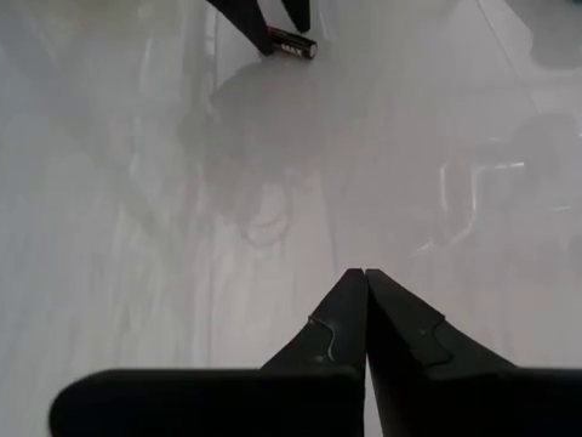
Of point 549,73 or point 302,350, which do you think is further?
point 549,73

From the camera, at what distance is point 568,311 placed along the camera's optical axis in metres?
0.192

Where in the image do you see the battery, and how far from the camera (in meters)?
(294, 45), 0.301 meters

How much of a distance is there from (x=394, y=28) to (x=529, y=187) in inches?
6.84

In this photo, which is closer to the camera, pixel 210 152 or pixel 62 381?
pixel 62 381

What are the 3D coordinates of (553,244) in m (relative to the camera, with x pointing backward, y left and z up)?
(-0.211, -0.149, -0.015)

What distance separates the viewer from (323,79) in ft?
0.958

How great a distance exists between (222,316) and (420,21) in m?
0.284

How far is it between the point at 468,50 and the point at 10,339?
0.353 m

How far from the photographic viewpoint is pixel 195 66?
0.308 metres

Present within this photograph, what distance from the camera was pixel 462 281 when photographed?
0.205 meters

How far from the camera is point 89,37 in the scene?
0.336m

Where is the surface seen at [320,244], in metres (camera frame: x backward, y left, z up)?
(-0.222, -0.017, -0.015)

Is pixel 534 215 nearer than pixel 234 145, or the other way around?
pixel 534 215

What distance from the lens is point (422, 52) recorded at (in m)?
0.302

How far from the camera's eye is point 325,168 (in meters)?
0.250

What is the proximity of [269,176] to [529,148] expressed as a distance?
0.170 m

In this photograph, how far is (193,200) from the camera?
9.60 inches
